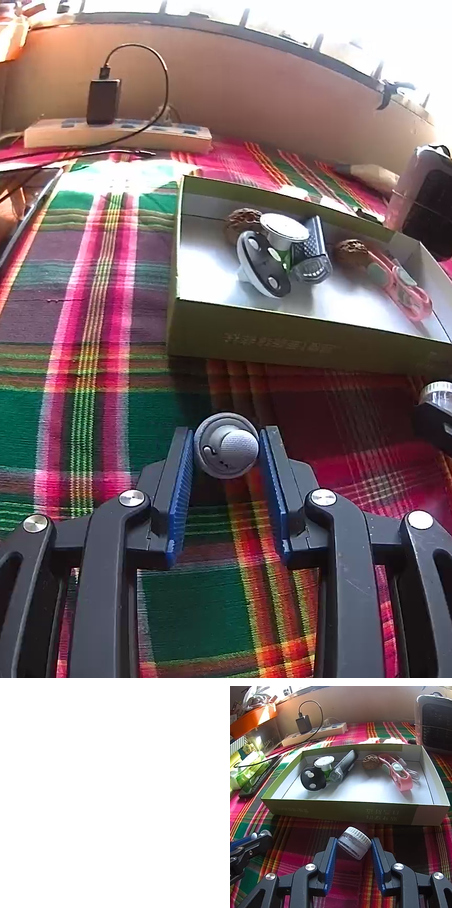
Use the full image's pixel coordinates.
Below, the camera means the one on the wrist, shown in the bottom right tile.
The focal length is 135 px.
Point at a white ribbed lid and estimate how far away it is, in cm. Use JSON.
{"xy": [359, 835], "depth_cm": 11.1}
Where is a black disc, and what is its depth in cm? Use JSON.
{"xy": [312, 779], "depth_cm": 19.9}
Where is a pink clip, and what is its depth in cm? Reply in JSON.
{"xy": [399, 773], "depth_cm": 18.0}
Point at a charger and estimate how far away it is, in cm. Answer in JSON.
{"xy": [304, 724], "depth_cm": 39.9}
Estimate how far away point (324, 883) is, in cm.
7.0
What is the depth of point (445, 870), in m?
0.102
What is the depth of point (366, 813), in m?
0.140
